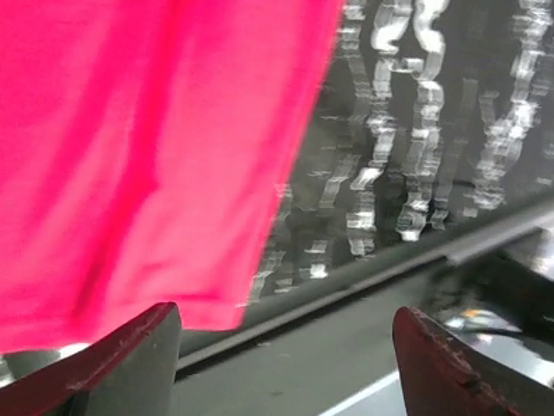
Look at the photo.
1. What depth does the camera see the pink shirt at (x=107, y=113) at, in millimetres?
279 mm
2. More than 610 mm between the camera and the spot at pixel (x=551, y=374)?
yep
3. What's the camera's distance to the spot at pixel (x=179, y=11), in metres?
0.280 m
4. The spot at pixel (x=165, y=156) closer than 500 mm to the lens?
yep
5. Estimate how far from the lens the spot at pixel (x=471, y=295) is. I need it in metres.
0.567 m
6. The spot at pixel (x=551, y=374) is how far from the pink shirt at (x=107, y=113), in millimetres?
804 mm
